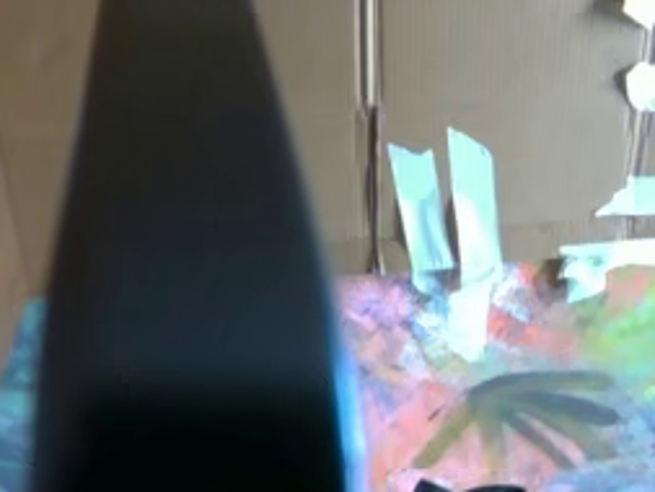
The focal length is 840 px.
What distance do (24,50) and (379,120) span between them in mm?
413

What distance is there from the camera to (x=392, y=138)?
100.8 centimetres

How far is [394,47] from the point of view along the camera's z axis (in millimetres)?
959

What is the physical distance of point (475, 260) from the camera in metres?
1.101

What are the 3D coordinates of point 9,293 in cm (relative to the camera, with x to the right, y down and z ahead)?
(-36.8, 5.6, 93.2)

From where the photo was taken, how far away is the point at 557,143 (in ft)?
3.413

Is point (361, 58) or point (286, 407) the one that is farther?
point (361, 58)

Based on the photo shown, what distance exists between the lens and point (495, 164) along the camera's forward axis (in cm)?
104.2

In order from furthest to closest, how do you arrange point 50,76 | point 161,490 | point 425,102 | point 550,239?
point 550,239
point 425,102
point 50,76
point 161,490

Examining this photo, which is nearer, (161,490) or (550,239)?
(161,490)

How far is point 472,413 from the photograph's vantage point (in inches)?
47.96

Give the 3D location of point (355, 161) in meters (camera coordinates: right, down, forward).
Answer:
(0.030, -0.099, 1.016)

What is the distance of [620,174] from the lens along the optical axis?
42.12 inches

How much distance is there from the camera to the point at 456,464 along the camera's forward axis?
4.136 feet

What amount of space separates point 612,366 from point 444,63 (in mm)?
497

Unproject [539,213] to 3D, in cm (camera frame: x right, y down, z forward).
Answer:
(25.1, -4.0, 108.1)

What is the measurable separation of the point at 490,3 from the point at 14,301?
2.082 ft

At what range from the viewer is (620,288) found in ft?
3.763

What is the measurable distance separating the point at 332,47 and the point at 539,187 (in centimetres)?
31.0

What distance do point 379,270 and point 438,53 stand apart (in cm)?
28.0

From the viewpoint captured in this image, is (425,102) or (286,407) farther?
(425,102)

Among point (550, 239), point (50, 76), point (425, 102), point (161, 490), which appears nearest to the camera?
point (161, 490)

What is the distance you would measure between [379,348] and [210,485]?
111.0 centimetres
